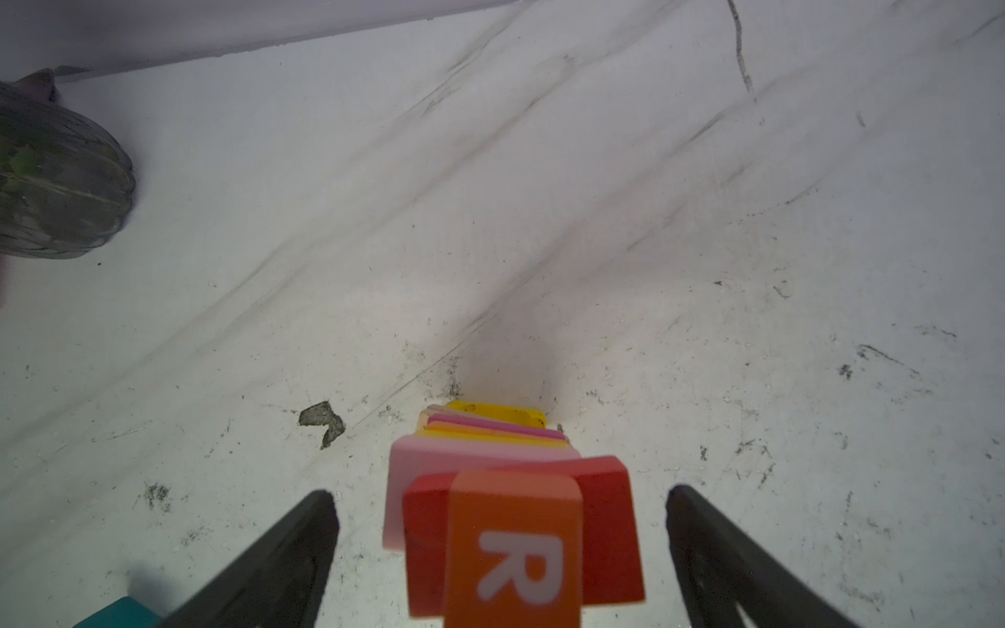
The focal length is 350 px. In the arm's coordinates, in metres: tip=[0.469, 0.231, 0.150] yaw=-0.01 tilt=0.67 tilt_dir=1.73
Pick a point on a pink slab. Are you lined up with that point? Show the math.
Pink slab: pixel (414, 462)
Spot straight below the gripper: (492, 505)
Gap right in the picture: about -0.026 m
Gap up in the picture: about 0.008 m
Picture right, in the arm's axes = (cos(yaw), sin(yaw)) = (cos(-0.01), sin(-0.01)) = (1.000, -0.010)
Picture up, in the arm's axes = (-sin(yaw), cos(yaw)) = (0.010, 1.000)
Move = gap right * picture right + gap up * picture up = -0.026 * (1.000, -0.010) + 0.008 * (0.010, 1.000) = (-0.026, 0.008) m
Target = tip + move = (0.469, 0.231) + (-0.026, 0.008) = (0.443, 0.239) m
Distance to move = sqrt((-0.026)^2 + 0.008^2) = 0.027 m
Lined up (within 0.02 m)? 0.027 >= 0.02, so no
